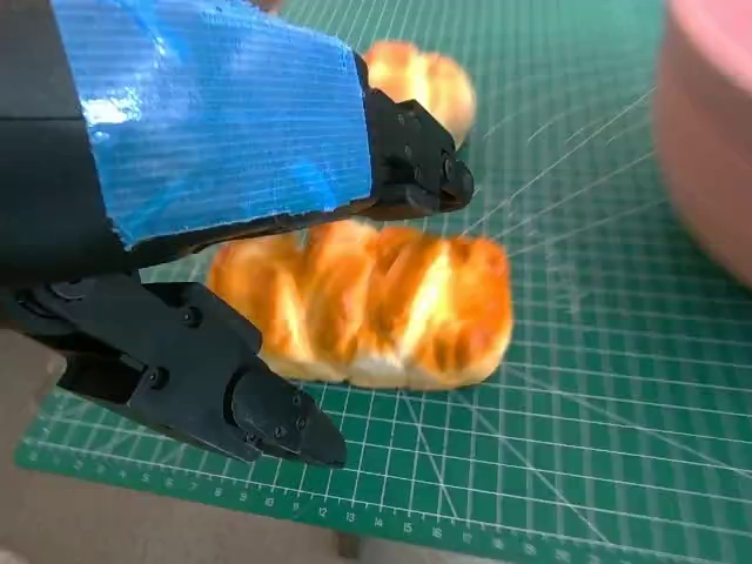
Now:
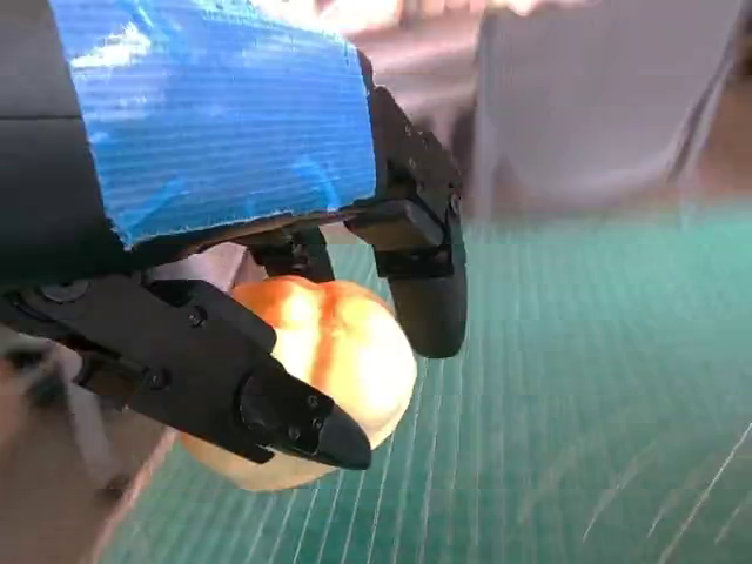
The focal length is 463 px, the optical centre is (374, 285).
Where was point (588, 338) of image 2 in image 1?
[552, 48]
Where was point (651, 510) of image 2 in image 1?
[571, 135]
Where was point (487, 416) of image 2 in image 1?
hidden
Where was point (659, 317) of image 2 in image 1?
[610, 36]
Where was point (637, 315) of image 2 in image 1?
[594, 34]
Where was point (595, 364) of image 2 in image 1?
[554, 63]
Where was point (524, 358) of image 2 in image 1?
[502, 58]
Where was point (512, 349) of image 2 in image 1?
[493, 52]
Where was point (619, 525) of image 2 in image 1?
[549, 142]
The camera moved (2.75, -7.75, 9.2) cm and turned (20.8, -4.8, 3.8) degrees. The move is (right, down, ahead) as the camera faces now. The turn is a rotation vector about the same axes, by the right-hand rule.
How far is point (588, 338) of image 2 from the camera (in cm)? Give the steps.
Same point in image 1: (552, 48)
Lens distortion: small
Without the rotation = (552, 48) rotated by (-20.8, 4.8, -3.8) degrees = (566, 218)
Parallax in y = 218 - 338 = -120 px
Pixels from centre = 218 - 285 = -67 px
Depth = (focal length · move down - pixels from centre · move ahead) / parallax = (463 · (-7.75) - (-67) · 9.2) / (-120) = (-3588.25 - (-616.4)) / (-120) = -2971.85 / (-120) = 24.8 cm
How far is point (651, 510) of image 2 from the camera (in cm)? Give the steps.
Same point in image 1: (571, 135)
Lens distortion: small
Without the rotation = (571, 135) rotated by (-20.8, 4.8, -3.8) degrees = (602, 292)
Parallax in y = 292 - 510 = -218 px
Pixels from centre = 292 - 285 = 7 px
Depth = (focal length · move down - pixels from centre · move ahead) / parallax = (463 · (-7.75) - 7 · 9.2) / (-218) = (-3588.25 - 64.4) / (-218) = -3652.65 / (-218) = 16.8 cm
